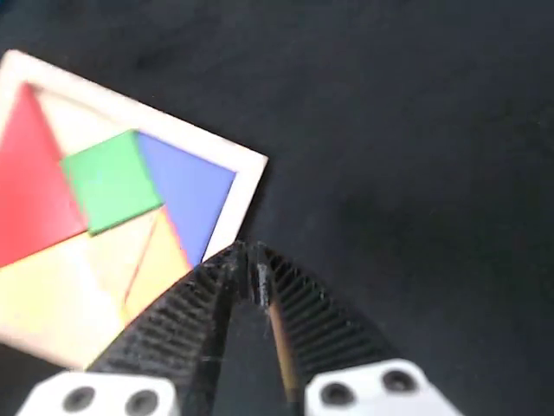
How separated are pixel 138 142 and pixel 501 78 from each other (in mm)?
169

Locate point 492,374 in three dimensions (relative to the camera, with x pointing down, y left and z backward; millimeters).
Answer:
(85, -108, -193)

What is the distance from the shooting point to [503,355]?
0.193 metres

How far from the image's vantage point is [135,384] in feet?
0.247

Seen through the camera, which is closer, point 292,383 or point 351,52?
point 292,383

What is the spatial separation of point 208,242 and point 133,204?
38 mm

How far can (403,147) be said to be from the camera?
7.26 inches

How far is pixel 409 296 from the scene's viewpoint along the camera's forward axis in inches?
7.46

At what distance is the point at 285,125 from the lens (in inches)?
7.18

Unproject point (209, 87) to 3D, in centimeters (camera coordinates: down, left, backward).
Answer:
(-5.3, 2.9, -18.0)

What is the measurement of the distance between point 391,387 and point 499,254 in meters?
0.141

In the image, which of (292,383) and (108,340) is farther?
(108,340)

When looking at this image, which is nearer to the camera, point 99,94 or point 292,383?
point 292,383

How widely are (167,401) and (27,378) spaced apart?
16.0 cm

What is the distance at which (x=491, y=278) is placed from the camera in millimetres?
190

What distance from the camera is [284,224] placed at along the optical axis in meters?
0.186

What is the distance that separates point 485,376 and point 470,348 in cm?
1.6

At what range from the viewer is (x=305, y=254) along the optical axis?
0.613 feet

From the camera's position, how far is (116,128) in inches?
7.08

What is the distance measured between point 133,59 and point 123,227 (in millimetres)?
76

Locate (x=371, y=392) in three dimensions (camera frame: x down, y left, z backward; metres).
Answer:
(0.036, -0.019, -0.074)
